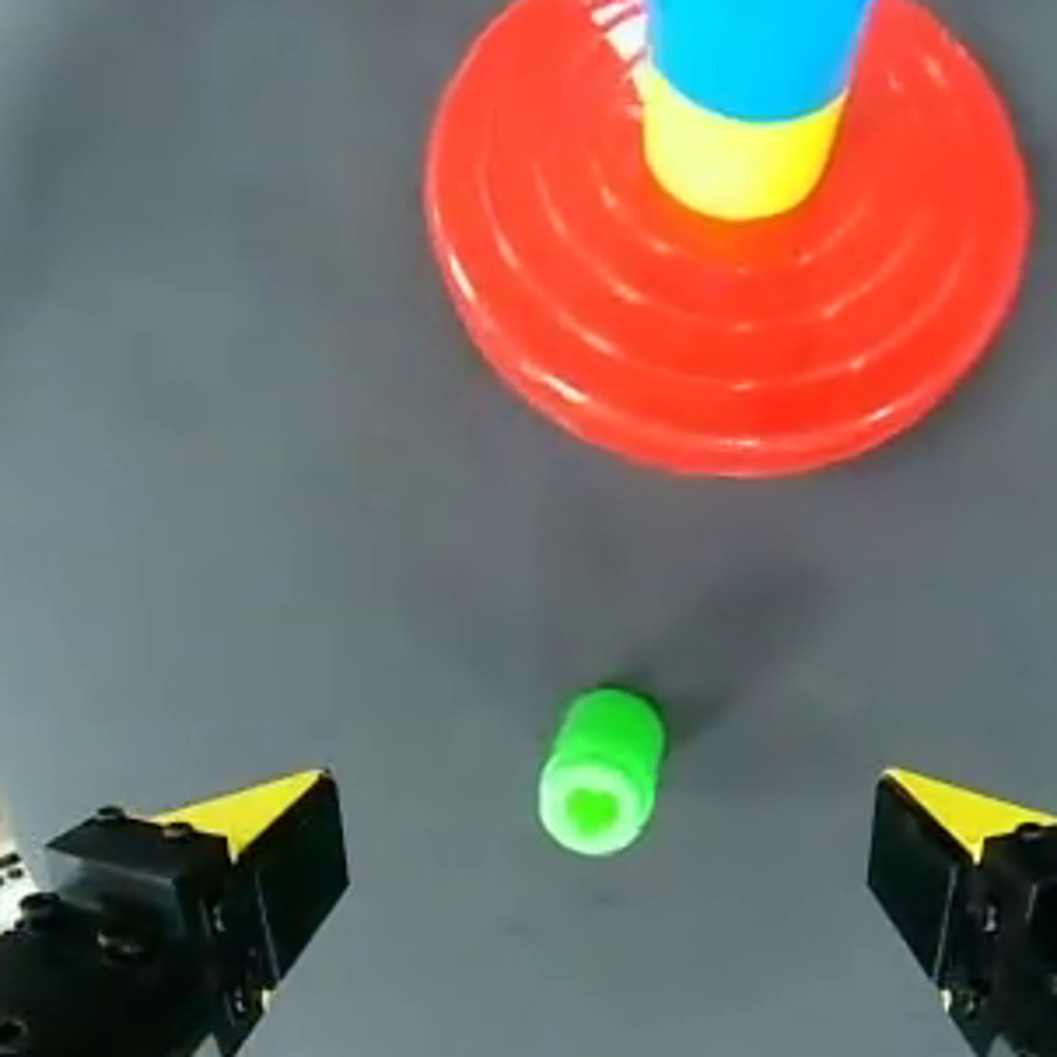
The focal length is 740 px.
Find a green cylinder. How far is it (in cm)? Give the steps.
Location: (593, 796)
Edge pixels: (552, 755), (655, 789)
Apparent span = √((655 − 552)² + (789 − 755)²) = 108 px
Physical span ≈ 2.3 cm
Depth = focal length × physical span / apparent span = 740 × 2.3 / 108 = 15.8 cm
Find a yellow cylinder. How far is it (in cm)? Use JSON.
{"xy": [726, 166], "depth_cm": 15.0}
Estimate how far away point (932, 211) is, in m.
0.170
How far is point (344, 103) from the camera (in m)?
0.204
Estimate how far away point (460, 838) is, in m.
0.200
